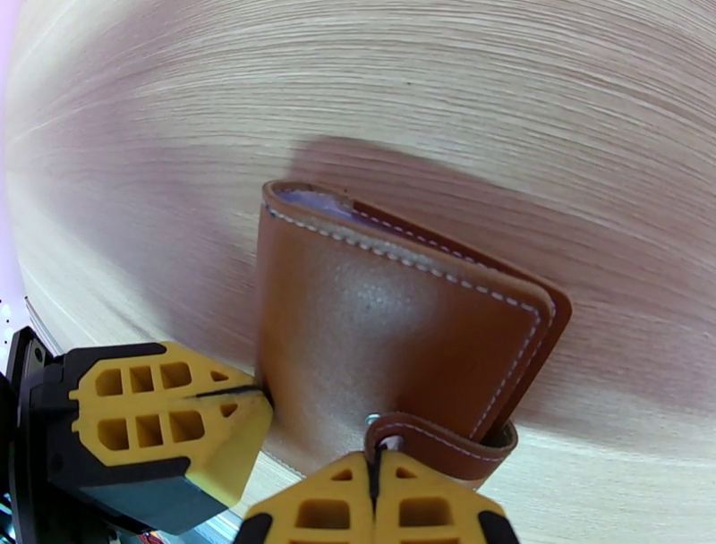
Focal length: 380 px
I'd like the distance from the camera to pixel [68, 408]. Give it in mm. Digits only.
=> 77
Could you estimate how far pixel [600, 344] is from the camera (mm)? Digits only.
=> 77
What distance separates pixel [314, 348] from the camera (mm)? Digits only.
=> 97
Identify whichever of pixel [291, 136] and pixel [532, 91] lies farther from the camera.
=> pixel [291, 136]
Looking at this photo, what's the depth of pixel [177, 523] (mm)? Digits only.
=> 93
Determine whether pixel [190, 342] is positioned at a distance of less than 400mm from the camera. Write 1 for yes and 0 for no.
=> 1
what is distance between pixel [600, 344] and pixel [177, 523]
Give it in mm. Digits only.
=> 139
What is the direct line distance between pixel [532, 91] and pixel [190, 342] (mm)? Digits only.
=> 160
